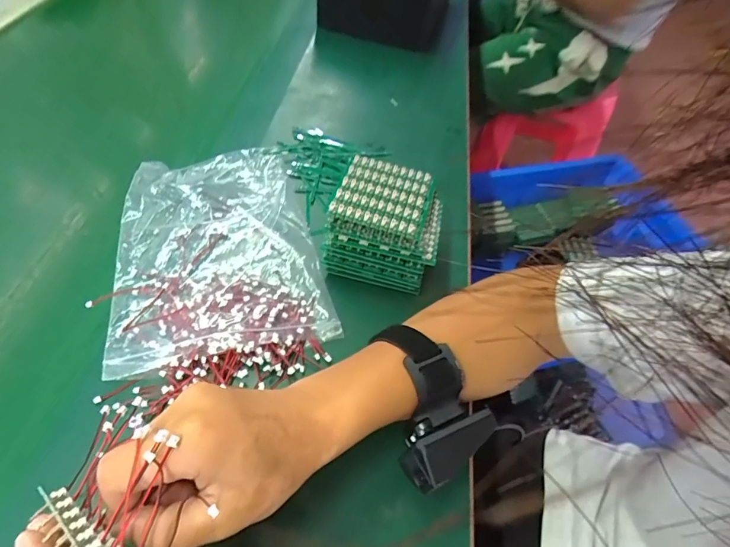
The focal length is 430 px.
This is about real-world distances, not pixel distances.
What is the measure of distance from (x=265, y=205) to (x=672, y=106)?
159.4 cm

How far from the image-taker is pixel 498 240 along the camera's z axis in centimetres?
90.9

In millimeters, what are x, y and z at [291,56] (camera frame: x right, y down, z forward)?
(-109, -320, 632)

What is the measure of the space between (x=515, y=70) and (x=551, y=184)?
39.5 centimetres

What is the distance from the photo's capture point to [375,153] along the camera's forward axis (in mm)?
518

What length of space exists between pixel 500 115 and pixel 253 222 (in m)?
1.098

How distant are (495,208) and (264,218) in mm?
619

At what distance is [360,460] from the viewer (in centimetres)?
28.9

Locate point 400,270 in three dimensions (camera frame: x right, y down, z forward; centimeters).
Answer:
(3.1, -0.2, 37.2)

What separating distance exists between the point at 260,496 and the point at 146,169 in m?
0.358

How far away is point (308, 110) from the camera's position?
21.72 inches

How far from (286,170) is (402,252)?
0.194 metres

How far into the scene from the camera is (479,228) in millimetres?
891

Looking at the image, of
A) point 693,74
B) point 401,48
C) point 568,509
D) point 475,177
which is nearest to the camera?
point 568,509

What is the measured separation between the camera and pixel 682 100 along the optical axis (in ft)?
4.623

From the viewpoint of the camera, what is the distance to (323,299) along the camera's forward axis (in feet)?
1.232

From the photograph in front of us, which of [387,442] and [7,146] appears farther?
[7,146]

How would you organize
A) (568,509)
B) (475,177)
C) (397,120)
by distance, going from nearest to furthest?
(568,509) → (397,120) → (475,177)

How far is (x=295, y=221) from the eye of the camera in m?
0.425

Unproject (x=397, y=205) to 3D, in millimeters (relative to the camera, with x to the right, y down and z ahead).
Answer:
(28, -59, 368)

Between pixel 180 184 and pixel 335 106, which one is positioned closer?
pixel 180 184

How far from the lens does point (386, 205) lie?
36.5 cm

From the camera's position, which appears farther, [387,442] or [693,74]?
[693,74]
